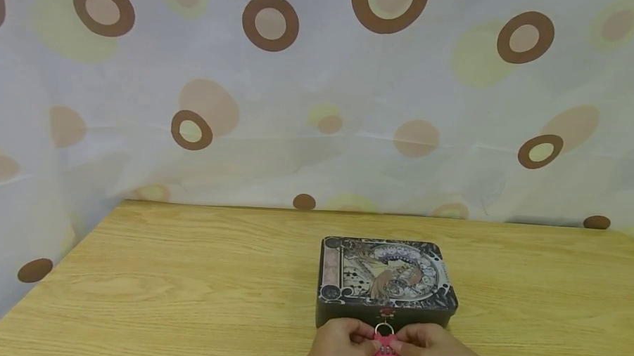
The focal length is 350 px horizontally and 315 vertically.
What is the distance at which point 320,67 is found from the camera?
19.95 inches

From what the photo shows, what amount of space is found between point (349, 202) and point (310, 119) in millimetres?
204

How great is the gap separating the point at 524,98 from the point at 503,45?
101 mm

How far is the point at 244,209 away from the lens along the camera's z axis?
0.694 metres

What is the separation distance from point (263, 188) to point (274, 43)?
0.964 ft

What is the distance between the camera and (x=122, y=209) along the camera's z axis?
0.681 m

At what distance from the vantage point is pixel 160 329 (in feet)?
1.506

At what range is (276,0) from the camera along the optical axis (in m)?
0.440

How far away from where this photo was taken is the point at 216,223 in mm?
655

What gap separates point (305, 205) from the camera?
0.676 metres

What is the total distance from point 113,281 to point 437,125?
0.563 m

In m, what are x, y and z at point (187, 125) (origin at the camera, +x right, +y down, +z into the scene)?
(-0.205, -0.093, 0.566)

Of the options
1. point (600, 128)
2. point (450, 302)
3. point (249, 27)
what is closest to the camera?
point (450, 302)

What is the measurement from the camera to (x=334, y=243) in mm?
509

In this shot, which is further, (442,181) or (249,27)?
(442,181)

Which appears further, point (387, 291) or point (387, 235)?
point (387, 235)

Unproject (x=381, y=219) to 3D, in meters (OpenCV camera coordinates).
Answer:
(0.128, 0.092, 0.679)

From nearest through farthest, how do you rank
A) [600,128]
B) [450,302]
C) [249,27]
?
[450,302] → [249,27] → [600,128]

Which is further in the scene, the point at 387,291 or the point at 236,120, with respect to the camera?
the point at 236,120

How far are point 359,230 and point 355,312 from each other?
241 mm

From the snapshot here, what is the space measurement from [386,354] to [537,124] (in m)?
0.446

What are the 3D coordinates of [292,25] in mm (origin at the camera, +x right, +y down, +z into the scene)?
(-31, -220, 455)

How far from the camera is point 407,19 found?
464 millimetres
